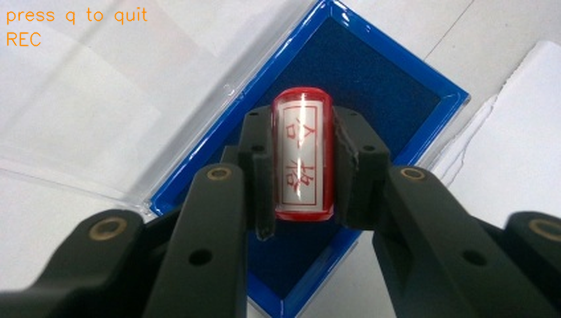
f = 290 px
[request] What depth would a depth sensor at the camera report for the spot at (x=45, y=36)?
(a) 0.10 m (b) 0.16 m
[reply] b
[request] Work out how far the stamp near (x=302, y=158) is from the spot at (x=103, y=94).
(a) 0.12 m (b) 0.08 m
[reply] a
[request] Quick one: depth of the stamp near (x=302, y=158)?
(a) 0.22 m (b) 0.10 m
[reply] b
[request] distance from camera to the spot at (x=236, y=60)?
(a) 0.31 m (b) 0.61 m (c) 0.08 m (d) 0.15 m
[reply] d
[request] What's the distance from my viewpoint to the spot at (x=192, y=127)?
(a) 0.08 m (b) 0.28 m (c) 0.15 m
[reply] c
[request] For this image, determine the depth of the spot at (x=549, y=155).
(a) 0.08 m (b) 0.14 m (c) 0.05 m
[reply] b
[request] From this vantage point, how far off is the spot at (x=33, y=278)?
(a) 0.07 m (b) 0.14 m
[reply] b
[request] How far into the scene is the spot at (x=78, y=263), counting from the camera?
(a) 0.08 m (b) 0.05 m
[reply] b
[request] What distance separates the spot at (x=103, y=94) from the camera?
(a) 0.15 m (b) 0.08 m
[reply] a
